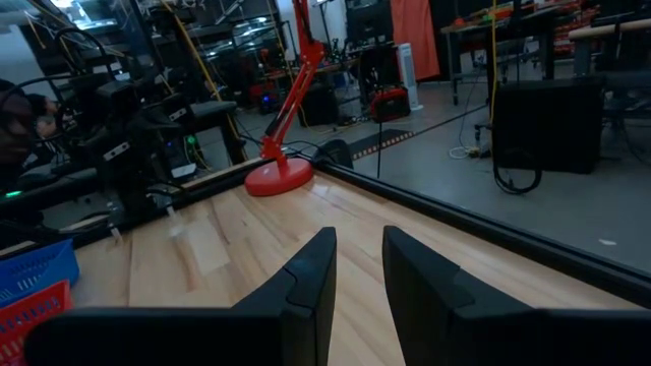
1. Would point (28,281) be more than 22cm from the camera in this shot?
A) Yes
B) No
A)
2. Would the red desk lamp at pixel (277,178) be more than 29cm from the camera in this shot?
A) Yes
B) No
A)
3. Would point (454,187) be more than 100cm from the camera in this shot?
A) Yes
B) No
A)
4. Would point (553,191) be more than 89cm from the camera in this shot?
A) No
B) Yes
B)
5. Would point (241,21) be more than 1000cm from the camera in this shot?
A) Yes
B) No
B)
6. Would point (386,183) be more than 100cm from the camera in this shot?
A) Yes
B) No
B)
